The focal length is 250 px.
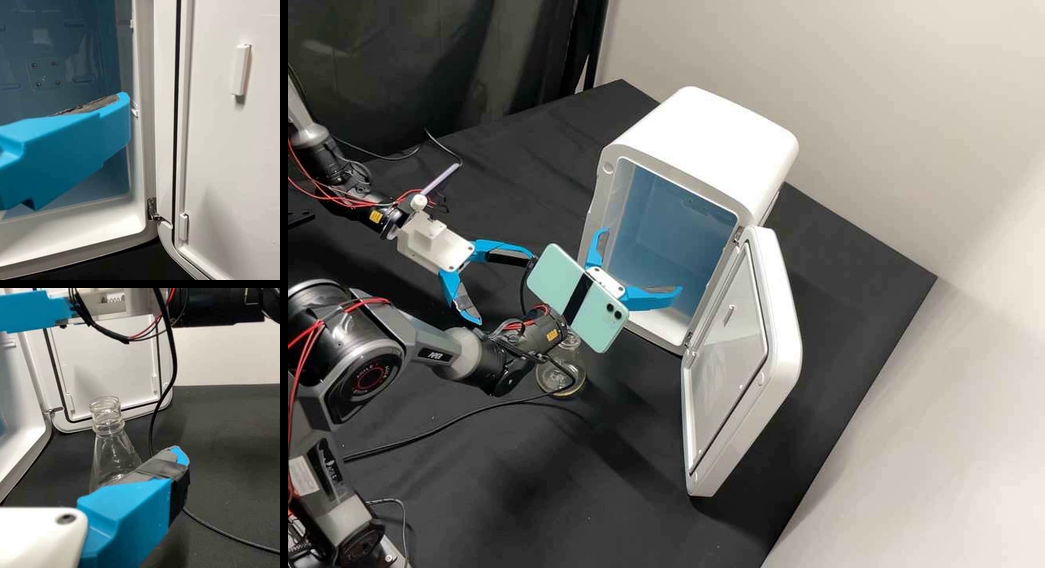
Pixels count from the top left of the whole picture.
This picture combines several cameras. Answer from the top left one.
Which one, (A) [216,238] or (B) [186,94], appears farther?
(A) [216,238]

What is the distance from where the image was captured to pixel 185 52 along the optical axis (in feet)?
0.69

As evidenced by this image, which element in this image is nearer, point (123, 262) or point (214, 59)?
point (214, 59)

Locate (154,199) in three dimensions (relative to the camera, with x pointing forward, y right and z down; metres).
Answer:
(0.318, 0.019, 0.075)

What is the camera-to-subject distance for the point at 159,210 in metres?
0.31

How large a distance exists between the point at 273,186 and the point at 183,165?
8.6cm

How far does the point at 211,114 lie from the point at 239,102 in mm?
27

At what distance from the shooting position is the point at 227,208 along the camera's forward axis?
0.23 m

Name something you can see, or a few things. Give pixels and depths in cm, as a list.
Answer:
- open door (255, 146): 19.3 cm

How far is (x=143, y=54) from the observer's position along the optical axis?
244 millimetres

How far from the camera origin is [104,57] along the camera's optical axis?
0.42 m

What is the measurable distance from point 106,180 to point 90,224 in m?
0.10

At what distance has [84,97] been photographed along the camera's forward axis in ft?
1.45

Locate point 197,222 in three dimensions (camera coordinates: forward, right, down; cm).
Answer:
(27.2, 6.1, 8.8)

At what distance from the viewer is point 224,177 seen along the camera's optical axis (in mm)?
225

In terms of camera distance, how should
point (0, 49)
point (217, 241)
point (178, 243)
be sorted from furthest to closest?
point (0, 49)
point (178, 243)
point (217, 241)

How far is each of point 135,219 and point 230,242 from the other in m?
0.15

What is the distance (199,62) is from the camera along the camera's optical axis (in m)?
0.21
